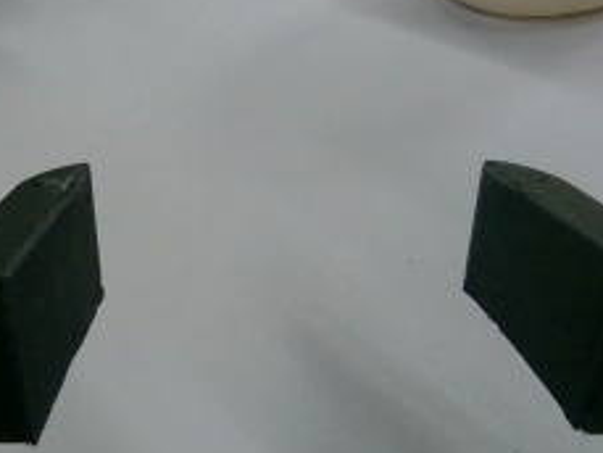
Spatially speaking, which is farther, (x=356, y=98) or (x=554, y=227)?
(x=356, y=98)

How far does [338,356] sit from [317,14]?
0.176 m

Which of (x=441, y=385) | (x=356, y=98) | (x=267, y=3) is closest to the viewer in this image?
(x=441, y=385)

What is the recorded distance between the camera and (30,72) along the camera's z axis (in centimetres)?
27.8

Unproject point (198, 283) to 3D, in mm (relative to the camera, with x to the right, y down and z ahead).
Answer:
(-33, 18, 180)

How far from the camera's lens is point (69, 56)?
282 millimetres

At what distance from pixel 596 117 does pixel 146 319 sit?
16.4cm

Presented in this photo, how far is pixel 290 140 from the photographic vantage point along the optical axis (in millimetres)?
216

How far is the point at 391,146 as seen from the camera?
207 mm

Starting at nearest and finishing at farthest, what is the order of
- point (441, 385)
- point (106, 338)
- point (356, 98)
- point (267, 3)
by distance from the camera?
1. point (441, 385)
2. point (106, 338)
3. point (356, 98)
4. point (267, 3)

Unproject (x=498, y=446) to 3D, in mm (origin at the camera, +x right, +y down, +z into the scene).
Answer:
(45, 51, 138)

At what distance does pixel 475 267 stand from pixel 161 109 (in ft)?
0.550

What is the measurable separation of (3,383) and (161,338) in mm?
100

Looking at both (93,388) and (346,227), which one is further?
(346,227)

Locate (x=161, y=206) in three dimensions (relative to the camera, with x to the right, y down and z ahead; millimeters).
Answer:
(-51, -7, 204)

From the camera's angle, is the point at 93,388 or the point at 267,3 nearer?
the point at 93,388

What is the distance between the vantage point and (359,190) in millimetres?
196

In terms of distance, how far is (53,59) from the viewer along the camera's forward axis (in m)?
0.281

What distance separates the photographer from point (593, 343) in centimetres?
8.2

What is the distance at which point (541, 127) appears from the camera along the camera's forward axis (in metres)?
0.203

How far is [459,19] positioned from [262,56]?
0.086 meters

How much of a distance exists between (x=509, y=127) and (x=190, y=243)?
4.60 inches

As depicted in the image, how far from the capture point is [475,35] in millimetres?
241
